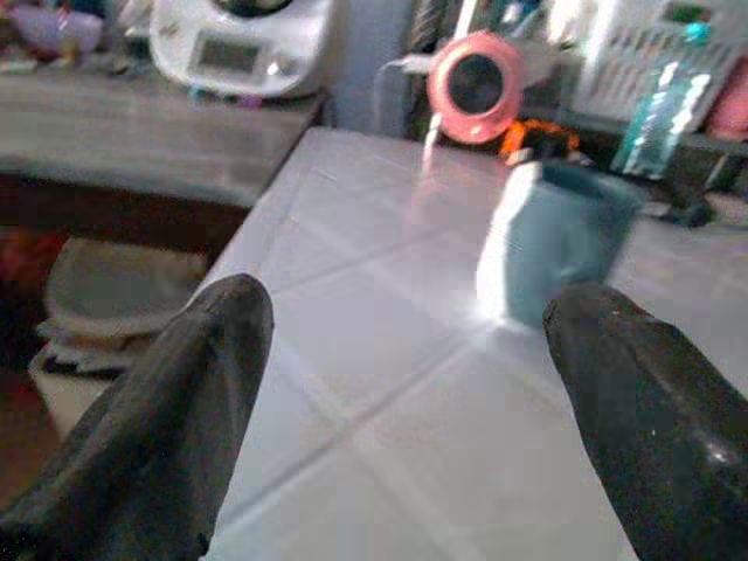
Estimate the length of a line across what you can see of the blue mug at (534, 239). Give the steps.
Actual span: about 6.4 cm
Edges: (492, 222), (609, 269)
Span in pixels = sqrt((609 - 492)^2 + (269 - 222)^2) = 126 px
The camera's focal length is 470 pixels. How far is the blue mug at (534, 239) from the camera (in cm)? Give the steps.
Depth = focal length * actual span / span in pixels = 470 * 6.4 / 126 = 23.9 cm
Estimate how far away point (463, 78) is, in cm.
68.1
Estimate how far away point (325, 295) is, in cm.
29.0
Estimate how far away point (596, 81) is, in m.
0.70
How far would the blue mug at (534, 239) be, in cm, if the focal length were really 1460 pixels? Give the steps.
Depth = focal length * actual span / span in pixels = 1460 * 6.4 / 126 = 74.2 cm
